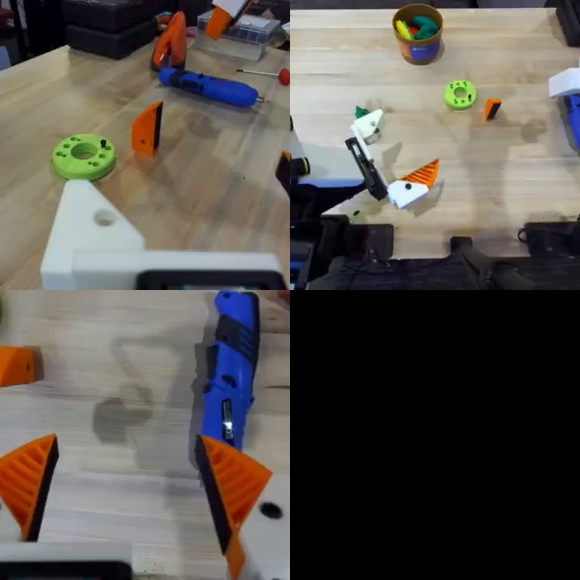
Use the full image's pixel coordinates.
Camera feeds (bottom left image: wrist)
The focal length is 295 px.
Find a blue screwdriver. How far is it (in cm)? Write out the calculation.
Location: (231, 362)
Edge pixels: (207, 367), (255, 372)
Size in the image = √((255 - 207)² + (372 - 367)²) = 48 px
Physical size ≈ 4.9 cm
Distance = focal length · physical size / size in the image = 295 · 4.9 / 48 = 30.1 cm
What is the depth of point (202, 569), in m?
0.40
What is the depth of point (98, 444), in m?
0.37
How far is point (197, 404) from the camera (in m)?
0.35
